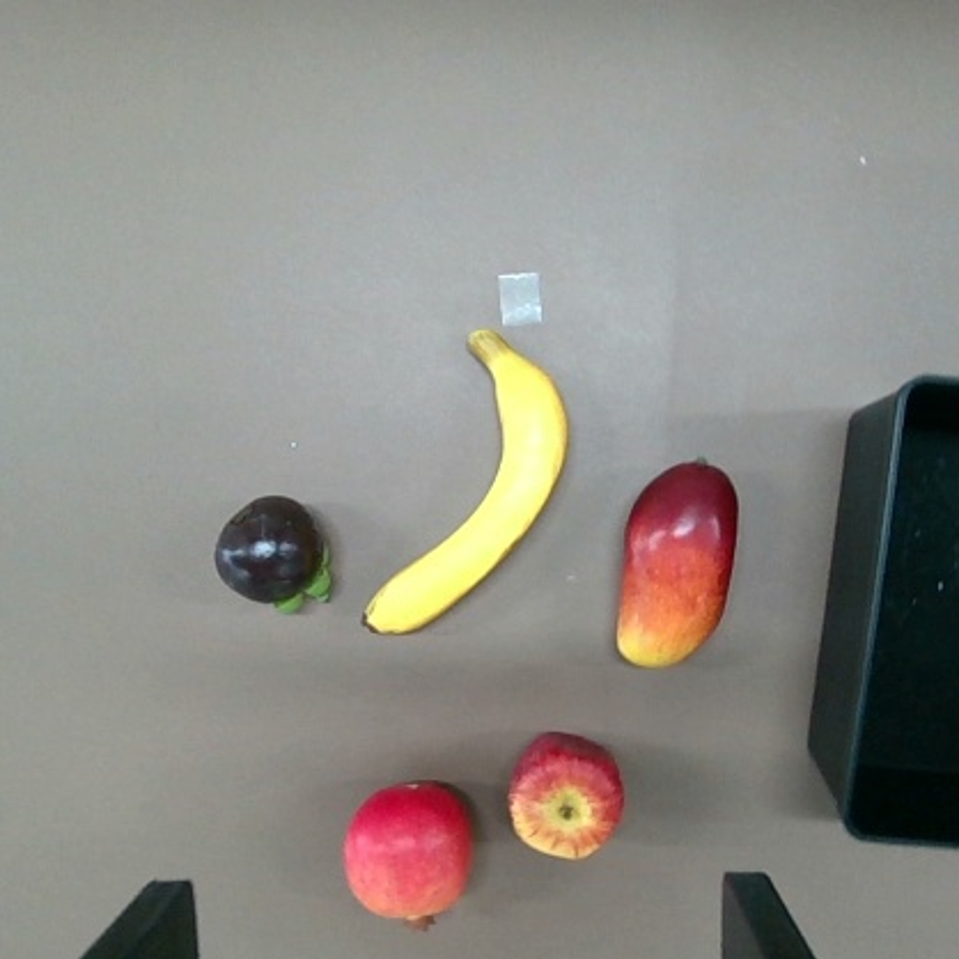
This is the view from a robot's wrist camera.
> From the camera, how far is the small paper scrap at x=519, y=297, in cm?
53.0 cm.
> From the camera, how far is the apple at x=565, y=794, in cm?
49.9 cm.
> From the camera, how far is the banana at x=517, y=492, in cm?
51.1 cm.
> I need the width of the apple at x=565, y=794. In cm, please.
6.5 cm.
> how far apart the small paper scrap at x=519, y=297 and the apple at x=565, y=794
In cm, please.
29.2 cm.
